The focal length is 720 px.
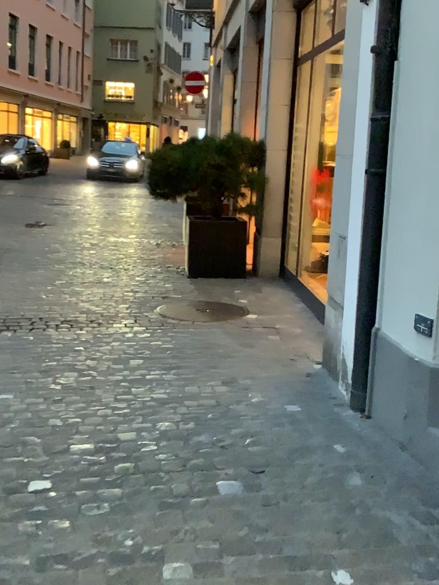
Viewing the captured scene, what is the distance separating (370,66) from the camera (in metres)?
3.59

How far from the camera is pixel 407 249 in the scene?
10.5 feet

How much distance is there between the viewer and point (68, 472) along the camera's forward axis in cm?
285

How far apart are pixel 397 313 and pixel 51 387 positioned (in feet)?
5.96

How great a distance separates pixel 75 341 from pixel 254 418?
5.50 feet

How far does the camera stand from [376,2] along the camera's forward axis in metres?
3.46

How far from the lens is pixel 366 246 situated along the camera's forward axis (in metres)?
3.68

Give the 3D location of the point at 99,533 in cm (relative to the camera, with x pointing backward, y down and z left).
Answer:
(-242, 79, 40)

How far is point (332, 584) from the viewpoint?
2.20 m

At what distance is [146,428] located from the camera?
10.9 ft

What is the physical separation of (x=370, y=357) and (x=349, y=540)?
1.23 m

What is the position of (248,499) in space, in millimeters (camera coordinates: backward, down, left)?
(-2700, 753, -103)

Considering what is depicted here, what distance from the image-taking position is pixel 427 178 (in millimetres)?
3005

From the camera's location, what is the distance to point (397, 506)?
2.68 m

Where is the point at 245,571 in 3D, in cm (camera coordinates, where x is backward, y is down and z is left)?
(-225, 84, -7)

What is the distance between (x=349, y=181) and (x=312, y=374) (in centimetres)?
113
